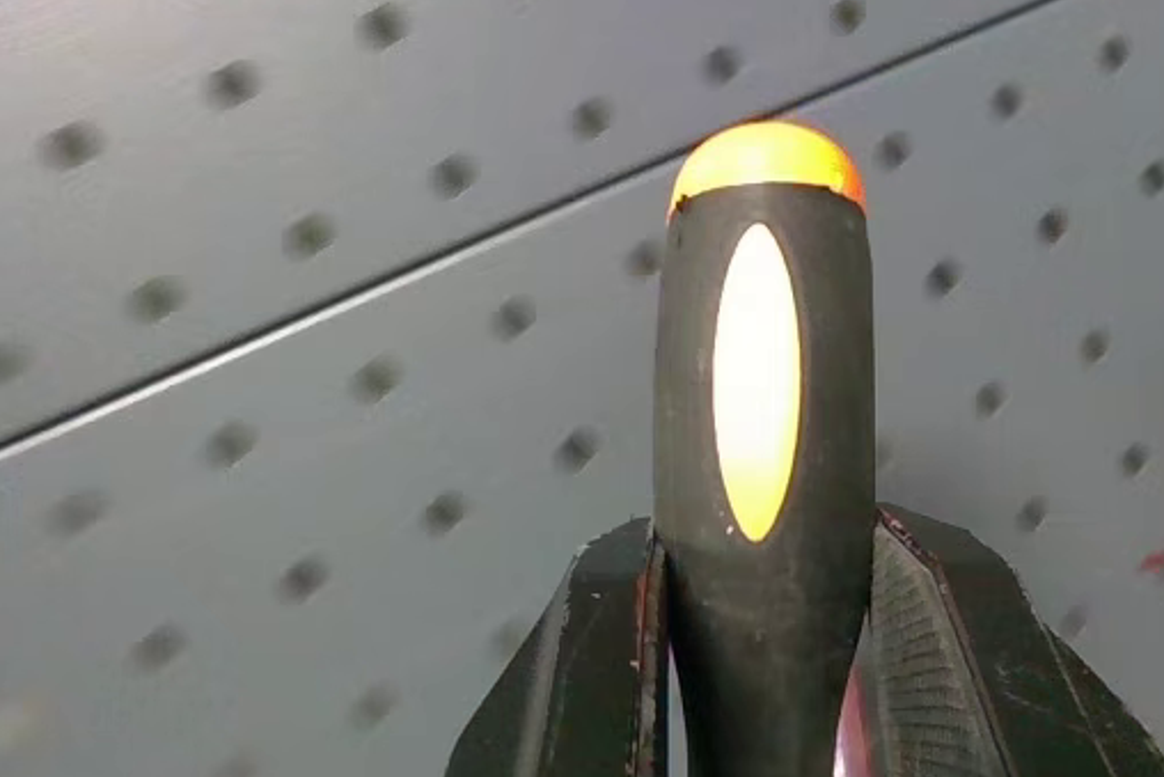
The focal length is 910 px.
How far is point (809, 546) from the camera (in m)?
0.087
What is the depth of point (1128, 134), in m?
0.178
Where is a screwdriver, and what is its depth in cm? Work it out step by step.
Location: (766, 365)
Opposite edges: (667, 564), (869, 564)
Size in pixels = 869 − 667 = 202 px
Physical size ≈ 2.0 cm
Depth = focal length × physical size / size in pixels = 910 × 2.0 / 202 = 9.0 cm
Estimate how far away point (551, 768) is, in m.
0.064
